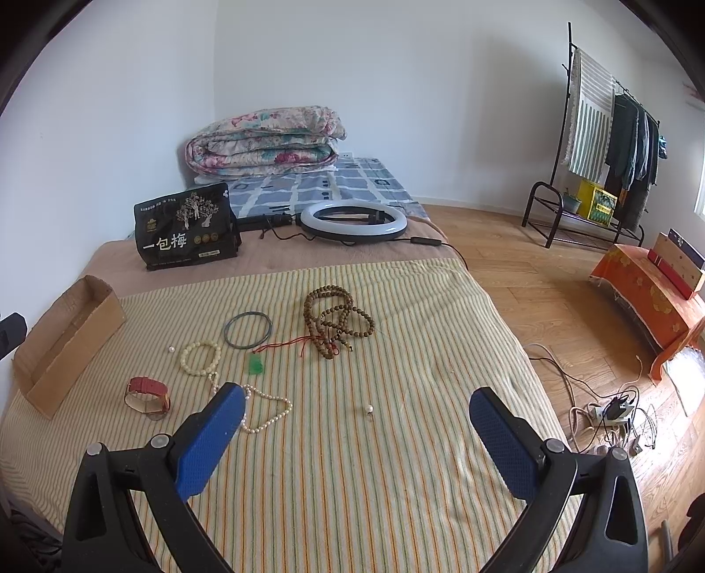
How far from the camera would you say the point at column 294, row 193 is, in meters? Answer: 0.890 meters
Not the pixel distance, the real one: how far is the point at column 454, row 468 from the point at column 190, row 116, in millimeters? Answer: 1627 millimeters
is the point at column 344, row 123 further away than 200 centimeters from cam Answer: no
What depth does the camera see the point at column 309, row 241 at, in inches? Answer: 22.3 inches
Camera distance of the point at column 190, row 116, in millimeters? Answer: 935 millimeters
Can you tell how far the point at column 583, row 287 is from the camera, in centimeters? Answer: 110.6 centimeters
